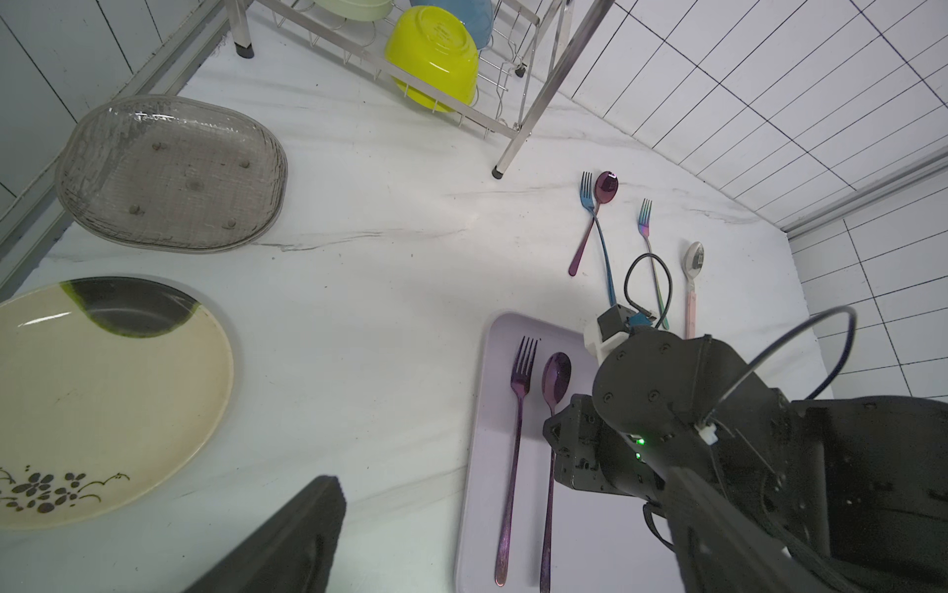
For the longest reach from an image edge to the cream plate located at (116, 359), should the arm enter from the right or left edge?
Right.
Suppose someone pokes the cream plate located at (116, 359) so it slides right in the picture; does it go toward the centre or away from the centre of the frame?
Toward the centre.
